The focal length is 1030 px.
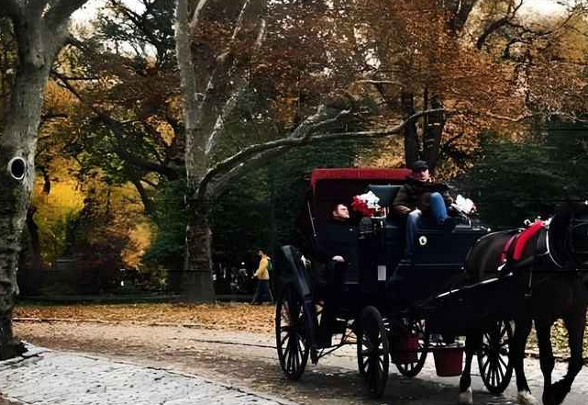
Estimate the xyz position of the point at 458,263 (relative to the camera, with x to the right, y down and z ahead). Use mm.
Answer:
(1931, 712, 12061)

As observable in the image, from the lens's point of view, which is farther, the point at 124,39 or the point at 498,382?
the point at 124,39

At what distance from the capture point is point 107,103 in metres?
40.1

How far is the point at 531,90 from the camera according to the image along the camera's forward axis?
110ft

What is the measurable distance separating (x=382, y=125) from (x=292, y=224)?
7579 millimetres

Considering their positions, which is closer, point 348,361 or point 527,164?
point 348,361

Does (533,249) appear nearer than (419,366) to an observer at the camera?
Yes

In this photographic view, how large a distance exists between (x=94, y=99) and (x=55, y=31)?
72.0ft

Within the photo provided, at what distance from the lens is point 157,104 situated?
3860 centimetres

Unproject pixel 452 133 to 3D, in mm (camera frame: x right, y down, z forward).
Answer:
(6074, -2633, 39171)

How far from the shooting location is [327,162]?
43.4 metres

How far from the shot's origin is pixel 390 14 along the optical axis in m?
32.5

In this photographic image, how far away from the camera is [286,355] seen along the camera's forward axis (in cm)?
1439

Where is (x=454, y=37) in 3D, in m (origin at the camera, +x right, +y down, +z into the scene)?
(5.28, -5.44, 33.63)

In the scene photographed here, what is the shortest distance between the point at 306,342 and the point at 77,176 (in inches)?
1499

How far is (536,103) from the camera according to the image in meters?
34.1

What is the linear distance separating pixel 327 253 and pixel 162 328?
11.8m

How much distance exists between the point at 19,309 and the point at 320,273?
887 inches

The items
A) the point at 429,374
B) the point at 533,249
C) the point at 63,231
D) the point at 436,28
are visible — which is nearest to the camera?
the point at 533,249

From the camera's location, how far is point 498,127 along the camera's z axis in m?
34.2

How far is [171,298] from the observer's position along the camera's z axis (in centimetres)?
4111

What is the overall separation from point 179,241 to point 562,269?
31785 mm

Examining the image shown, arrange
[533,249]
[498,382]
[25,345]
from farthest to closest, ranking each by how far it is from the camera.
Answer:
[25,345] → [498,382] → [533,249]
